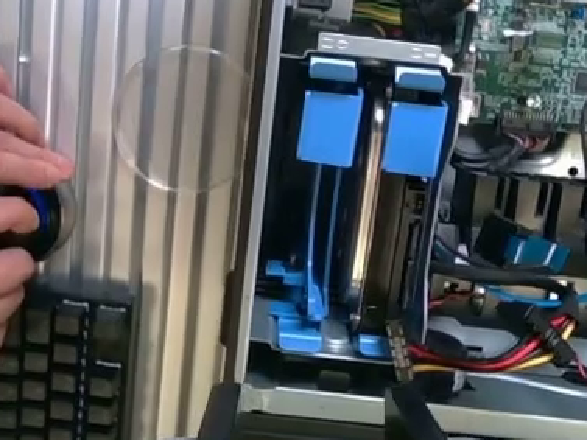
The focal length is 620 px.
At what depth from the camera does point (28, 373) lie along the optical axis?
391 mm

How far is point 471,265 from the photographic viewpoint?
26.1 cm

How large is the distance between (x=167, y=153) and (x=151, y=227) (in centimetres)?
5.1

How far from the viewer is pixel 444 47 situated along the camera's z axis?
0.30 m

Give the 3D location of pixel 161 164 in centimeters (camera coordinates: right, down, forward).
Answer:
(-8.5, -3.6, 38.9)

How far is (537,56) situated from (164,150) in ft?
0.76

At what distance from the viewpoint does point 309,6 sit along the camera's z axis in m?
0.23

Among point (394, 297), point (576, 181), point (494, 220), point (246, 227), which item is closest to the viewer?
point (494, 220)

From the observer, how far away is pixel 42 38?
369 millimetres

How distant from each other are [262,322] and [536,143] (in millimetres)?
204

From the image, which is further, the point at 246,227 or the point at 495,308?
the point at 495,308

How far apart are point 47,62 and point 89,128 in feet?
0.16

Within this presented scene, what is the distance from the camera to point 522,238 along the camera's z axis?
0.19m

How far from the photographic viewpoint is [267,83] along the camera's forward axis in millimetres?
206

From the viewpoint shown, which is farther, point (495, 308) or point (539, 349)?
point (495, 308)

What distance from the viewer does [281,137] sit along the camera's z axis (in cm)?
24.1

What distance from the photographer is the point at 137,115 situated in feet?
1.25

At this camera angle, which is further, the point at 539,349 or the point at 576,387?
the point at 576,387

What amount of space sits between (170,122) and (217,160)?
38 mm

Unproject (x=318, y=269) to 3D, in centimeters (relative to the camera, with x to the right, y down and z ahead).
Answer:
(1.1, 2.1, 27.3)

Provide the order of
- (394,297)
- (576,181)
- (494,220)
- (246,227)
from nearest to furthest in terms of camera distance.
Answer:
(494,220), (246,227), (394,297), (576,181)

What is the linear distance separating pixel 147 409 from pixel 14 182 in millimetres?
186

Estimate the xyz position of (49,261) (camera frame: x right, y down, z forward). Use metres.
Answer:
(-0.163, 0.028, 0.403)
